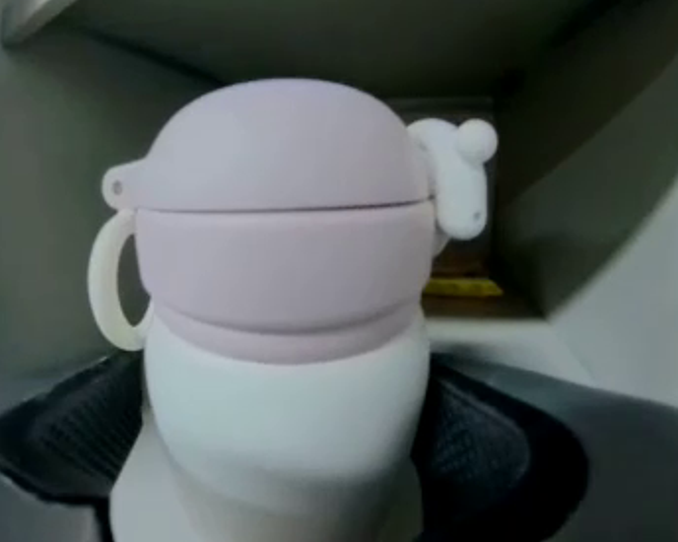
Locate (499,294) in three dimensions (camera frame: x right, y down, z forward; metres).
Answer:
(0.154, 0.026, 0.285)

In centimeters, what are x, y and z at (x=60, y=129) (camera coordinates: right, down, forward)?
(-13.2, -6.4, 9.1)

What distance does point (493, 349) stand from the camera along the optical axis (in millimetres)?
209

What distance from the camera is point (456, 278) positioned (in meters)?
0.290

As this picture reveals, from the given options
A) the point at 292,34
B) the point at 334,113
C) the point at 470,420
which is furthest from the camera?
the point at 292,34

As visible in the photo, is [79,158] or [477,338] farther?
[477,338]

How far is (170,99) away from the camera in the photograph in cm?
16.3

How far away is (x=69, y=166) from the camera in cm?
10.2

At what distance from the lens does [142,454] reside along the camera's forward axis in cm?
10.9

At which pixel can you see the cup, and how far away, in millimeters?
(286, 302), 44 millimeters

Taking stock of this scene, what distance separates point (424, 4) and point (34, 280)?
0.789 ft

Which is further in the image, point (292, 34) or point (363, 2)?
point (292, 34)

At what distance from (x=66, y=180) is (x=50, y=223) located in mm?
24

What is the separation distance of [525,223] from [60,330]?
376 millimetres

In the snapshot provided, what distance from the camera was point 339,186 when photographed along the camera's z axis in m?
0.042

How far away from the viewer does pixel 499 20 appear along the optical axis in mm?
133

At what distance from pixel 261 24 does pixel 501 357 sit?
10.10 inches

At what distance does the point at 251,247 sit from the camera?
0.041m
